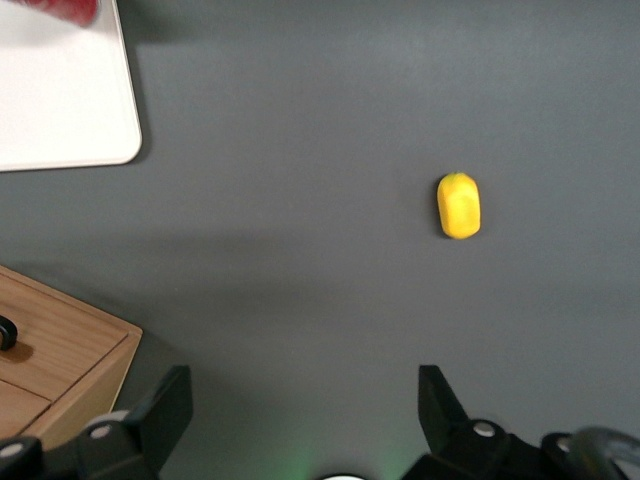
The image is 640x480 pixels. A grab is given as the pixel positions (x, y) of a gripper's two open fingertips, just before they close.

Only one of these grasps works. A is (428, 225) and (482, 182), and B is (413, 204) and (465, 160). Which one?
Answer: A

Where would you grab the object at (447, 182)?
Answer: [[427, 221], [484, 191]]

